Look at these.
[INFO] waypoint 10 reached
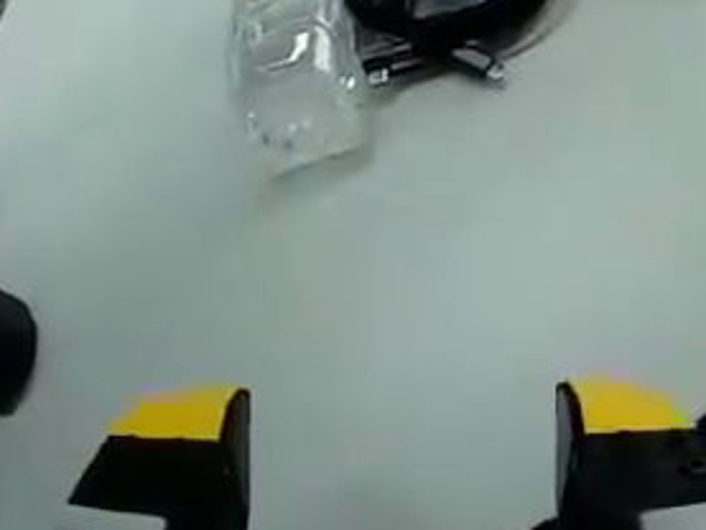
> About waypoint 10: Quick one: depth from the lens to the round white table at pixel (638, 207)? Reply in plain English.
The round white table at pixel (638, 207) sits about 6.6 inches away.
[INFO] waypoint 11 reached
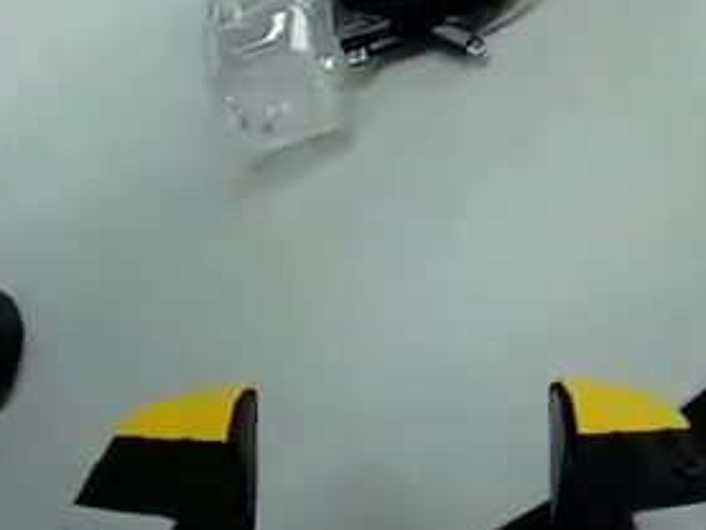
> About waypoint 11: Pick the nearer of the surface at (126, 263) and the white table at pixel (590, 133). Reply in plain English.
The white table at pixel (590, 133) is the nearer one.
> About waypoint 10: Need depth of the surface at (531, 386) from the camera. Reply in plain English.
The depth is 6.3 inches.
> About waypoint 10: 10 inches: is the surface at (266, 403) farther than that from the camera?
no
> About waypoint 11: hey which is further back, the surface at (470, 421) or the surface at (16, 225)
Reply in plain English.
The surface at (16, 225) is farther.
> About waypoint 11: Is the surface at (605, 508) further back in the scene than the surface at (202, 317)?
no
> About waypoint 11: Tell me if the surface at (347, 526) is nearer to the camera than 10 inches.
yes
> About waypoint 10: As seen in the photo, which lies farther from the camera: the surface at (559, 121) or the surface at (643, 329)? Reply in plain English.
the surface at (559, 121)
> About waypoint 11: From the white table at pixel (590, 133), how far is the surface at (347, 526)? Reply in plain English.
Estimated: 6.2 inches.
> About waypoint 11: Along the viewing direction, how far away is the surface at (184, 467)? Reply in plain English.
Maybe 3.5 inches.
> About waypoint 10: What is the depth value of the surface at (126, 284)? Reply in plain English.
That's 9.5 inches.
